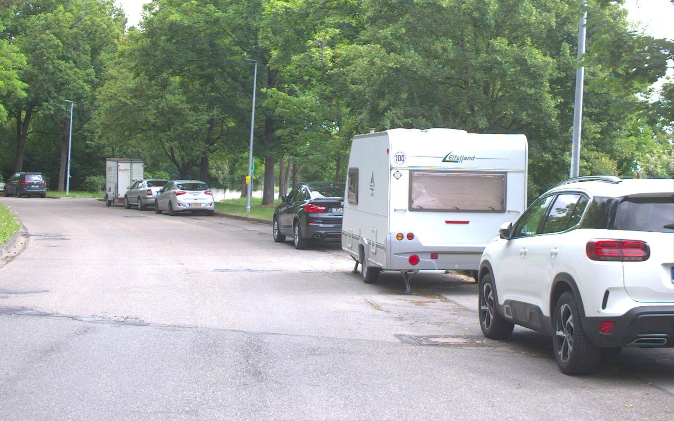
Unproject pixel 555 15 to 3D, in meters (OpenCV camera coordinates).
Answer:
(4.90, -4.21, 26.69)

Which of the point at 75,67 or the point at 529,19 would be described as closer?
the point at 529,19

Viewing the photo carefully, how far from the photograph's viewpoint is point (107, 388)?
9.24m

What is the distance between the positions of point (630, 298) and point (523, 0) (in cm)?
1795

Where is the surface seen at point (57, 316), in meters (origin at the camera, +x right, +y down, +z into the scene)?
(-3.30, 1.31, 14.31)

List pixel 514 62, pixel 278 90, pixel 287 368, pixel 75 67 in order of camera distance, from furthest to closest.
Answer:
1. pixel 75 67
2. pixel 278 90
3. pixel 514 62
4. pixel 287 368

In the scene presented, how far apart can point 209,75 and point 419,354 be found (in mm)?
42311

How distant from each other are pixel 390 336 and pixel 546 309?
247cm

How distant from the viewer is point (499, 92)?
2896 centimetres

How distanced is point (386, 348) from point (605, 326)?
2.89 metres

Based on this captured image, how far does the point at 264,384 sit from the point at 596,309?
274 centimetres

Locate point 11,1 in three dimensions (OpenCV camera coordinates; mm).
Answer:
(-7541, -4754, 28043)

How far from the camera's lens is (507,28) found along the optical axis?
2857 centimetres

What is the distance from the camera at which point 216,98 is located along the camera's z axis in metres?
52.9

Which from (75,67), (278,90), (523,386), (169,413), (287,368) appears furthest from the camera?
(75,67)

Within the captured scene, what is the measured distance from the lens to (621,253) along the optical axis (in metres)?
9.61

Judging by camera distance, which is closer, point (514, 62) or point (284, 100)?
point (514, 62)

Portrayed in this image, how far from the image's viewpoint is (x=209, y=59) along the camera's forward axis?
49.7 metres

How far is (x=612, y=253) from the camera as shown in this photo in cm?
966

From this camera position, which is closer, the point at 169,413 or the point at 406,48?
the point at 169,413

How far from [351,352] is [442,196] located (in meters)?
6.74

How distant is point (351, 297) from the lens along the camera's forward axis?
17.5 meters

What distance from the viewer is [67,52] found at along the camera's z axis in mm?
76473
